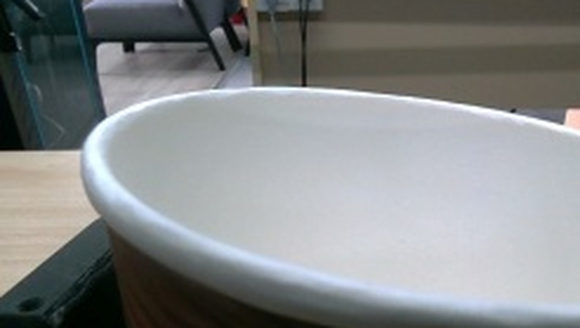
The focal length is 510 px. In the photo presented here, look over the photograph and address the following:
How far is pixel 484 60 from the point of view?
54.00 inches

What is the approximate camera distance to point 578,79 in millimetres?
1371

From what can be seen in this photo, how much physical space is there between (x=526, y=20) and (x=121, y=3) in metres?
2.312

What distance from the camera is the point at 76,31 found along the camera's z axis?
1.891 meters

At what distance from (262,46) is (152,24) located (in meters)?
1.865

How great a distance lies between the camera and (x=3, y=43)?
1.406 metres

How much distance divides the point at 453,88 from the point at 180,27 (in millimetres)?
2086

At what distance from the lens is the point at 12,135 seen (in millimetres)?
1453

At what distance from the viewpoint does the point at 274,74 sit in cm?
142.1

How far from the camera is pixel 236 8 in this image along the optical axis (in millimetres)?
3639

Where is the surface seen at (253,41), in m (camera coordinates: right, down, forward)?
(-0.090, -0.320, 1.389)

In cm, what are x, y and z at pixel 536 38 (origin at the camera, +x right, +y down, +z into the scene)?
(66.5, -33.8, 133.6)

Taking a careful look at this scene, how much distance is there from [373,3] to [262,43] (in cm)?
30.7

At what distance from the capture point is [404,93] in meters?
1.424

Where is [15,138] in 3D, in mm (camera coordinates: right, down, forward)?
(-723, -65, 1457)

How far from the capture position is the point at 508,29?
52.46 inches
